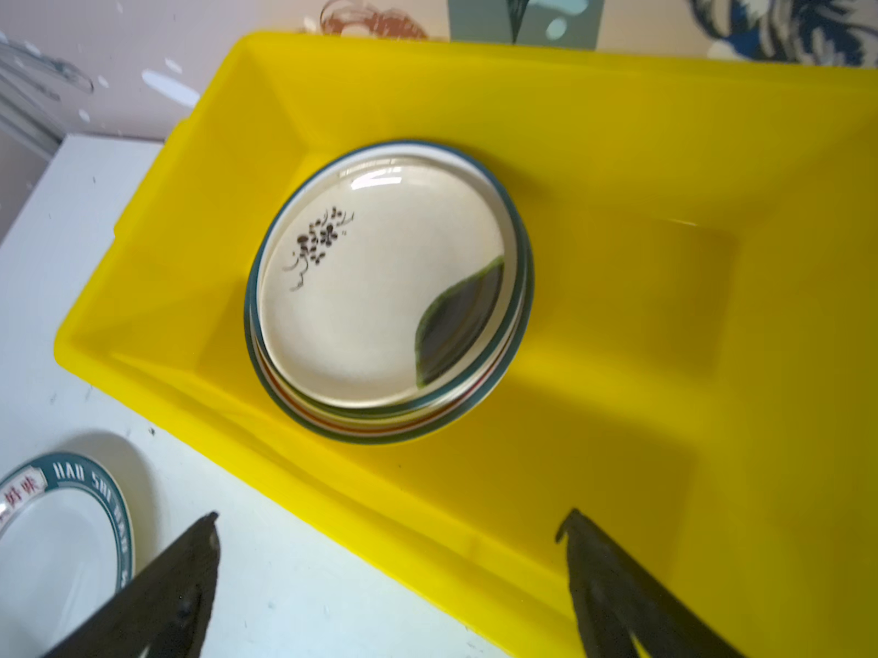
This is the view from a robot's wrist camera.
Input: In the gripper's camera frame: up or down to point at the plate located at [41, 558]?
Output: down
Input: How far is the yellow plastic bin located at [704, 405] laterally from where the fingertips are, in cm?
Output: 17.5 to the right
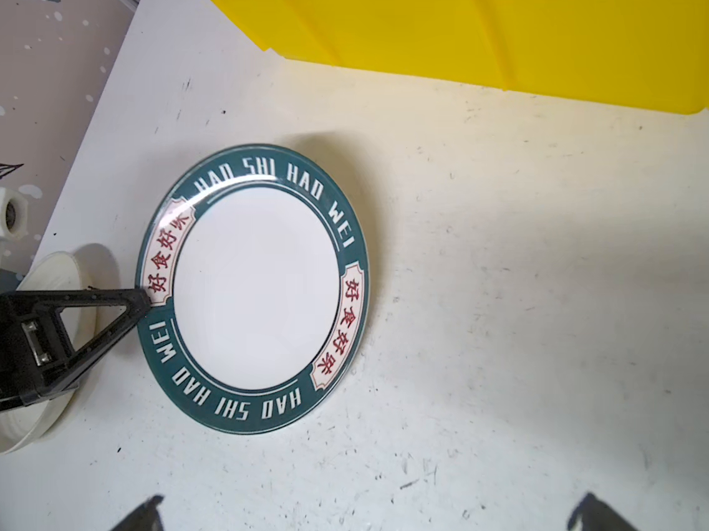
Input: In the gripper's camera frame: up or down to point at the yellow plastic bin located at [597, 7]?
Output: up
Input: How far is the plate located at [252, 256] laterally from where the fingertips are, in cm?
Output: 8.6 to the left
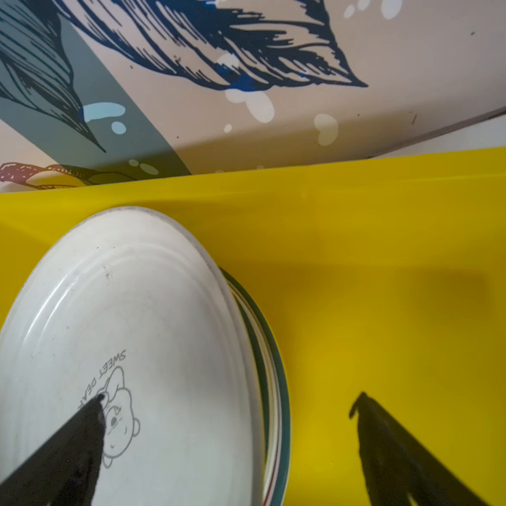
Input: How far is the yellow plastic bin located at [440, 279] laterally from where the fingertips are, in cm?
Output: 12.7 to the right
